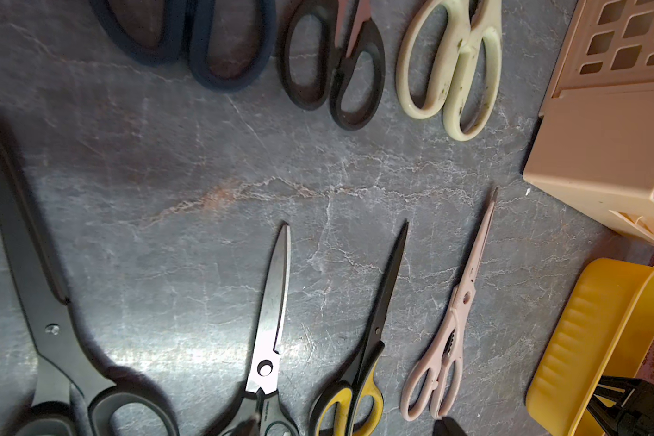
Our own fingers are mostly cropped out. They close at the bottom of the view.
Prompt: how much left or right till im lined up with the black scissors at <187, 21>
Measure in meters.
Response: 0.062m to the left, more or less.

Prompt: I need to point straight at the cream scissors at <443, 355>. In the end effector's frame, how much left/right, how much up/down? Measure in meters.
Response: It's 0.092m to the right and 0.120m down in the gripper's frame.

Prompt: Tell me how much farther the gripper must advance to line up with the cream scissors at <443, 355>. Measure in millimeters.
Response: 160mm.

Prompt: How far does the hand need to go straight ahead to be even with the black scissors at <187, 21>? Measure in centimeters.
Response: Approx. 8.6cm.

